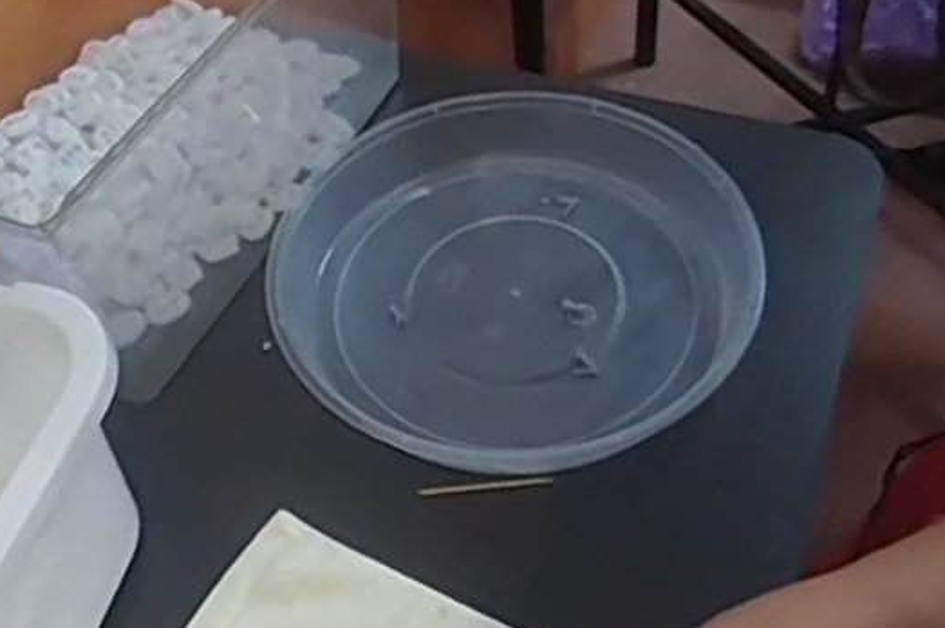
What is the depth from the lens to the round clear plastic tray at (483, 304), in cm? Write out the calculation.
Edge pixels: (264, 281), (765, 281)
True size parallel to the image plane: about 24.8 cm
Size in the image = 765 - 264 = 501 px
Focal length: about 1030 px
Distance = focal length * true size / size in the image = 1030 * 24.8 / 501 = 51.0 cm
